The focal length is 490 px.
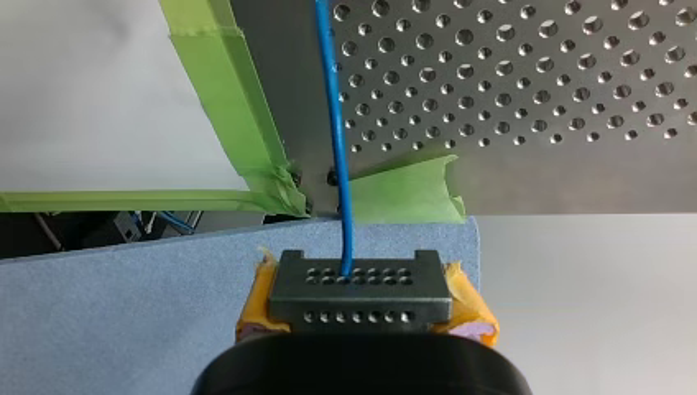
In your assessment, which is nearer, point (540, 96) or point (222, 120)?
point (540, 96)

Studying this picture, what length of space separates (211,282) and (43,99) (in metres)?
0.179

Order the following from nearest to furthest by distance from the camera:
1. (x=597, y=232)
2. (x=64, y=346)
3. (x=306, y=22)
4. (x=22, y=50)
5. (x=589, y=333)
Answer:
(x=306, y=22) → (x=22, y=50) → (x=64, y=346) → (x=597, y=232) → (x=589, y=333)

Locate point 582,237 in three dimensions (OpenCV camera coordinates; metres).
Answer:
(0.306, 0.035, 0.656)

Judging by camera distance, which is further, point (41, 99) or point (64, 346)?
point (64, 346)

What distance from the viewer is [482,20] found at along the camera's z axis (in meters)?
0.246

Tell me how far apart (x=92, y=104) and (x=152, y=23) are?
0.091 metres

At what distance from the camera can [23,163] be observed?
1.307 feet

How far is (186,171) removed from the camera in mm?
371

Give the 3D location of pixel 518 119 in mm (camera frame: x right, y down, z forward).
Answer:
(97, -53, 287)

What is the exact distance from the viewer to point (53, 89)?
1.090ft

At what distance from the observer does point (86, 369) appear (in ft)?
1.570

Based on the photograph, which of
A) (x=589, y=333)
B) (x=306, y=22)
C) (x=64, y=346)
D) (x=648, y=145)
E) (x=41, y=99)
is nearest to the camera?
(x=306, y=22)

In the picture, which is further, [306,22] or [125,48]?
[125,48]

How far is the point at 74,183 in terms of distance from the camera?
15.96 inches

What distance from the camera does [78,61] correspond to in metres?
0.309

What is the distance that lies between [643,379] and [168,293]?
68.0 cm

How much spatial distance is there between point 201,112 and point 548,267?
0.560 m

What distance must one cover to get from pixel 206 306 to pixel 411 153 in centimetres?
22.8

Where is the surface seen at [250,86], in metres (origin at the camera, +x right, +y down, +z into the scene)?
(-0.060, -0.075, 0.299)

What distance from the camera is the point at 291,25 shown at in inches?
10.41

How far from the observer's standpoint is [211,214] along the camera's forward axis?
1.058 meters

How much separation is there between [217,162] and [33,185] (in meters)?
0.183
